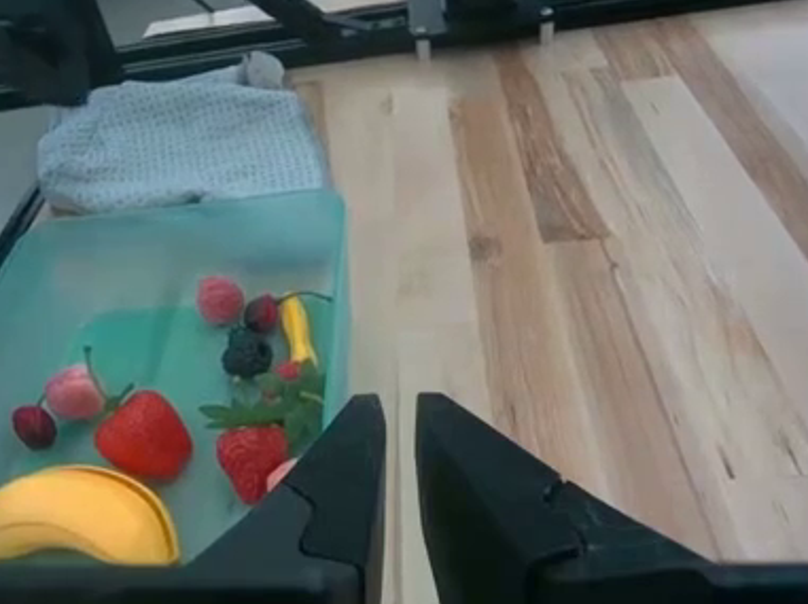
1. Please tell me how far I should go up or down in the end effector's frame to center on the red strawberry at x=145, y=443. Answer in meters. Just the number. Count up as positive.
-0.119
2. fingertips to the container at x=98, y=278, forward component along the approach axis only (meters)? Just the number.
0.298
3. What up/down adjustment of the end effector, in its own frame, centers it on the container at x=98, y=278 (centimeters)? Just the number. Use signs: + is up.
-7.9
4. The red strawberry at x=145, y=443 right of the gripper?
No
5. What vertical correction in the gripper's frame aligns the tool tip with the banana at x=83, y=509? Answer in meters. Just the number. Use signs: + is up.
-0.130
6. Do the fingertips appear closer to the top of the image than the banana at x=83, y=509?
Yes
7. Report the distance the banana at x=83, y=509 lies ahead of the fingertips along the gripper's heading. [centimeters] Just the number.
14.5
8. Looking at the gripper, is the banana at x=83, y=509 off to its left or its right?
left
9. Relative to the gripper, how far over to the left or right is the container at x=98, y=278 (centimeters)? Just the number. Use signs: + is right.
-15.3
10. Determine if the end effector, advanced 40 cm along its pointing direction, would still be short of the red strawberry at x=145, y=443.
No
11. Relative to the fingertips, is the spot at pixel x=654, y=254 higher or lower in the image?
Higher
